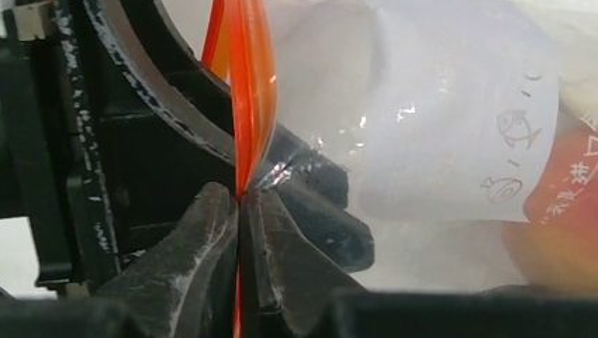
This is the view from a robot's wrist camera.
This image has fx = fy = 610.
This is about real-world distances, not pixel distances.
Query: how far apart the spot at pixel (87, 249) and the spot at pixel (76, 75)
Result: 0.051 metres
Query: i need the depth for the spot at pixel (280, 9)
Result: 0.161 metres
Query: Let me check the distance from the spot at pixel (149, 158) to the spot at pixel (304, 14).
Result: 0.061 metres
Query: How far away from the viewer does the spot at pixel (56, 164) sit?
Result: 0.170 metres
Query: Work out how far the spot at pixel (304, 14) is from the camera's viewpoint.
Result: 0.164 metres
Query: Tell me the distance between the spot at pixel (56, 164) and the spot at pixel (353, 140).
Result: 0.085 metres
Query: The spot at pixel (76, 75) is how far from the camera?
Result: 0.159 metres
